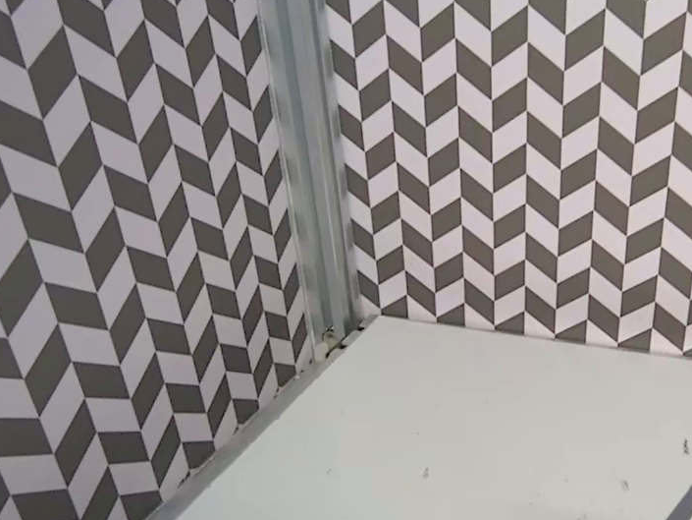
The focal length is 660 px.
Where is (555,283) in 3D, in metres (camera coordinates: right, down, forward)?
(0.161, 0.017, 0.486)

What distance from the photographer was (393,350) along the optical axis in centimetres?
47.7

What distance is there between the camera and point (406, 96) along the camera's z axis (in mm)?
500

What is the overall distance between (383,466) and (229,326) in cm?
16.7

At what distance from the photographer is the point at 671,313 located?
447 millimetres

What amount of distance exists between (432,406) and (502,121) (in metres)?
0.196

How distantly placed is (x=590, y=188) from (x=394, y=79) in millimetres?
159

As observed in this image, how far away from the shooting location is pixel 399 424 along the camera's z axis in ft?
1.306

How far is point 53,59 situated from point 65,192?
5.7 cm

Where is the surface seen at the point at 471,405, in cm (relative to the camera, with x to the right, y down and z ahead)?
(8.0, 8.7, 40.6)

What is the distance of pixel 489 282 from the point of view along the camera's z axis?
20.24 inches

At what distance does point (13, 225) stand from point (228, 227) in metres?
0.147

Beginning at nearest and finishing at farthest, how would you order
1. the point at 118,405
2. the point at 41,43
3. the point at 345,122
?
the point at 41,43 → the point at 118,405 → the point at 345,122

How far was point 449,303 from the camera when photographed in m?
0.540

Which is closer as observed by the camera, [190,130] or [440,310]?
[190,130]

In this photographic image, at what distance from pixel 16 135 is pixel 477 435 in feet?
0.856

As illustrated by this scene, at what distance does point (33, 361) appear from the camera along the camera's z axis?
1.204 feet

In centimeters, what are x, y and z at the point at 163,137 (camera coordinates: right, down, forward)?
(-9.5, -6.1, 43.2)

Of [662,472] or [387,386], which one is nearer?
[662,472]

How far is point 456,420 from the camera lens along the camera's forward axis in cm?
39.4

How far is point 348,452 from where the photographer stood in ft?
1.249

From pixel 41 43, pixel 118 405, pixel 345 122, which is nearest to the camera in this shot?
pixel 41 43
